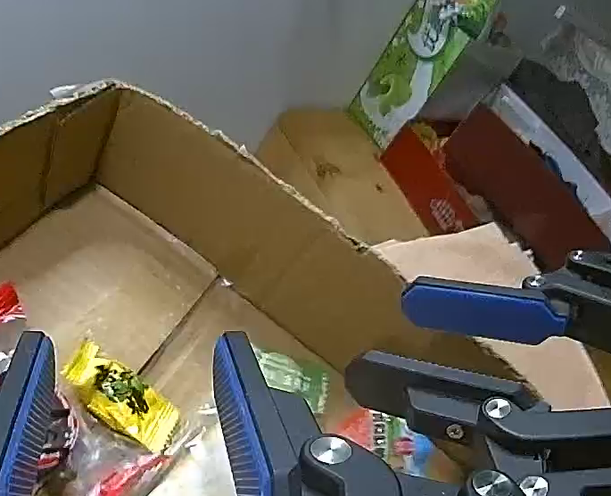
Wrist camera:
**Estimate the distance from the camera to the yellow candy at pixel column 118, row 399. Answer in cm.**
17.6 cm.

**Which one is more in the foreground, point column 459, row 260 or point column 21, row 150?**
Point column 21, row 150.

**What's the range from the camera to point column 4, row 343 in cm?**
15.7 cm.

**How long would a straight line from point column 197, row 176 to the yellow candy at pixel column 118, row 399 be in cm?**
9.8 cm.

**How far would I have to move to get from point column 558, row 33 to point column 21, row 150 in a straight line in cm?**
120.9 cm.

